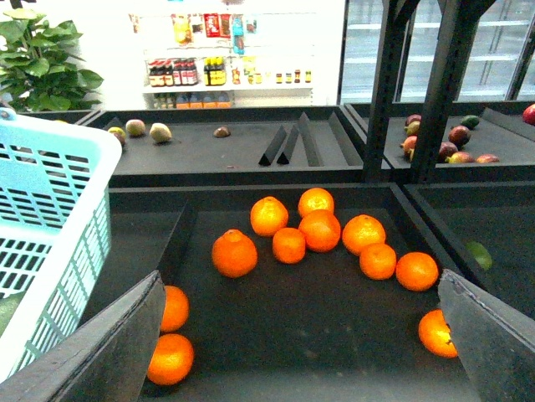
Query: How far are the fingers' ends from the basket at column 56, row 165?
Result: 0.408 m
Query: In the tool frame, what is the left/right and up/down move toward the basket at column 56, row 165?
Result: left 0.267 m; down 0.090 m
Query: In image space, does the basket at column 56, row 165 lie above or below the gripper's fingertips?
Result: above
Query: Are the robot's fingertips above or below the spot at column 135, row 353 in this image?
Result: above
